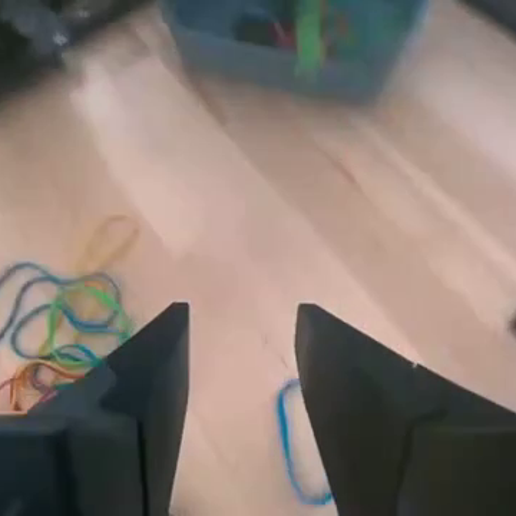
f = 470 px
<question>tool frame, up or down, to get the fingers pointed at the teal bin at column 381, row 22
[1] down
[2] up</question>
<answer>2</answer>
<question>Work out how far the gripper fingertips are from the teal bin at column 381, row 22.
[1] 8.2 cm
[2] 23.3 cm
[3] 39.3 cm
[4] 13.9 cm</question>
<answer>3</answer>
